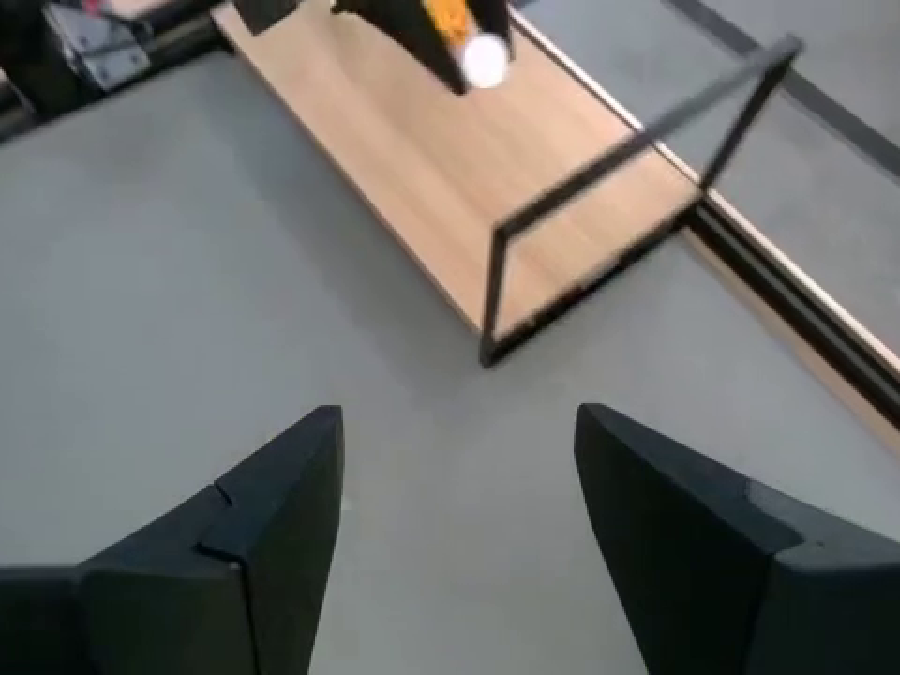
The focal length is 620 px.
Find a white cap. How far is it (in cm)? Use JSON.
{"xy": [484, 53], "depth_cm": 30.9}
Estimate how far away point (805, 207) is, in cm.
145.2
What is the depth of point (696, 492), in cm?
7.2
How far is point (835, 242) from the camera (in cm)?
140.9
